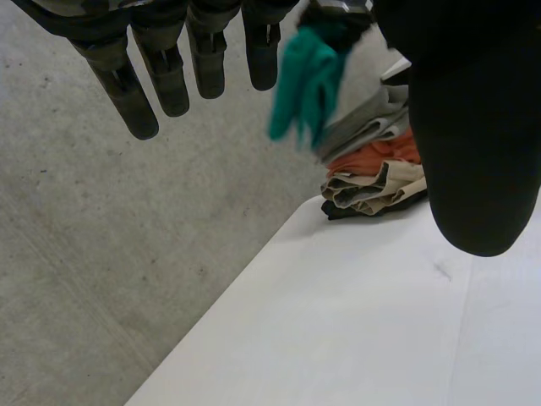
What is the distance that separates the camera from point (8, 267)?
53.4 cm

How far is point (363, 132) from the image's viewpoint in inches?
24.38

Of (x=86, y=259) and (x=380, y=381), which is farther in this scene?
(x=86, y=259)

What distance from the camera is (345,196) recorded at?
0.70m

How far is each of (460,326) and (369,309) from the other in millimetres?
122

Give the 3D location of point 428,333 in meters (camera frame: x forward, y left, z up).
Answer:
(0.372, -0.178, -0.144)

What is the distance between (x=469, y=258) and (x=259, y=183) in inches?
24.28

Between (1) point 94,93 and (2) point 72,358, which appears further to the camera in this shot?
(1) point 94,93

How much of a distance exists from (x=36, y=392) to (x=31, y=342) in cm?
7.6

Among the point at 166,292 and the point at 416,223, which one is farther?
the point at 166,292

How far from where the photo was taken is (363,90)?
5.061ft

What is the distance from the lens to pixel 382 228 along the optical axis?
2.068ft

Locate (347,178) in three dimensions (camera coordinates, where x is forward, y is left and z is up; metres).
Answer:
(0.675, -0.155, 0.056)

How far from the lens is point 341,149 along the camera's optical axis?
26.37 inches

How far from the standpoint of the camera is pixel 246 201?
91.1 centimetres

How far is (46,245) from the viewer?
575 mm
